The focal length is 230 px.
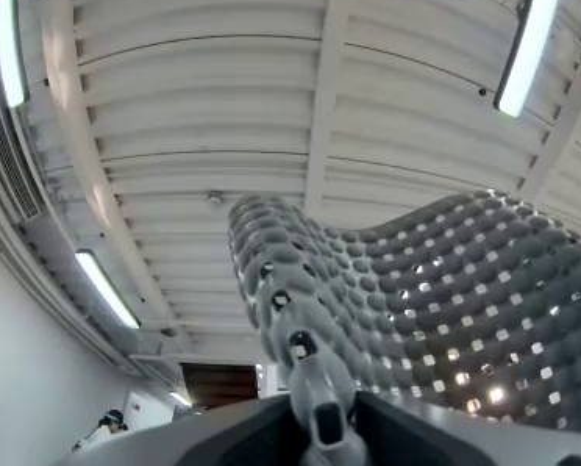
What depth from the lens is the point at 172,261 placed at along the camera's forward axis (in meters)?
2.224

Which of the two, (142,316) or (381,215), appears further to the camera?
(142,316)

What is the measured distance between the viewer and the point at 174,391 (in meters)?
3.996

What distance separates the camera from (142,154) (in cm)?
160.3

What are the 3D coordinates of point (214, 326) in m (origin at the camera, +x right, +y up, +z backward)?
(-0.958, -1.104, -2.730)

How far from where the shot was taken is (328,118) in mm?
1333

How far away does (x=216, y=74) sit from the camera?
131.5cm

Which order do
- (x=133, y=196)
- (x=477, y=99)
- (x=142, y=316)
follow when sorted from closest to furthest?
(x=477, y=99) → (x=133, y=196) → (x=142, y=316)

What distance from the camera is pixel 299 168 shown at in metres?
1.651

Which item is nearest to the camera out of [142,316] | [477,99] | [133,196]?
[477,99]

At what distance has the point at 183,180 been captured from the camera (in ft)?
5.676

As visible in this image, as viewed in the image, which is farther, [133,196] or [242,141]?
[133,196]

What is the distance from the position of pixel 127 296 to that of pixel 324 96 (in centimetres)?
284.2

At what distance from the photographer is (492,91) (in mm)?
1161

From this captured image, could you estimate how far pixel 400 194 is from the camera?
67.04 inches

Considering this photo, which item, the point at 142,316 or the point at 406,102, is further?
the point at 142,316

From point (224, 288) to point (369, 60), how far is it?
2.296m

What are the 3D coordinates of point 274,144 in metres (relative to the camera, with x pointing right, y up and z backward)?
(-0.115, 0.581, -1.563)

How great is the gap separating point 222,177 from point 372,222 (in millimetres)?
1204

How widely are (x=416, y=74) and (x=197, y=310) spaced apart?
9.881 feet

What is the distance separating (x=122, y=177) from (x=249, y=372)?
3135mm

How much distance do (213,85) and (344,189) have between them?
3.609 ft

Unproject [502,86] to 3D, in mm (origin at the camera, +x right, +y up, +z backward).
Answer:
(1107, 889, -924)
